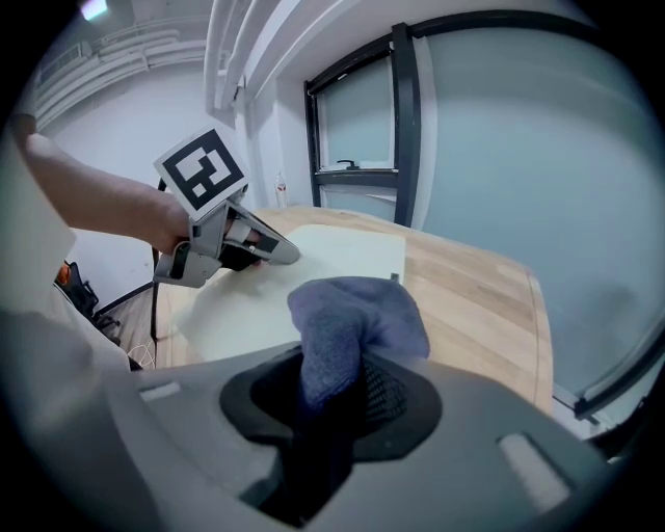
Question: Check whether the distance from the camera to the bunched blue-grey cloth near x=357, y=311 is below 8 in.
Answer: yes

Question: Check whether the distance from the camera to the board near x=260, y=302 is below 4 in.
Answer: no

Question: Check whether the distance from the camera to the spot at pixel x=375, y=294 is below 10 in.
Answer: yes

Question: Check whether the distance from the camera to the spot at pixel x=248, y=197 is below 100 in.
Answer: yes

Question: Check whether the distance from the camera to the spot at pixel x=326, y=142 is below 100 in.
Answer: yes

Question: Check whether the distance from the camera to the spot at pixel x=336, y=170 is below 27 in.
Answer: no

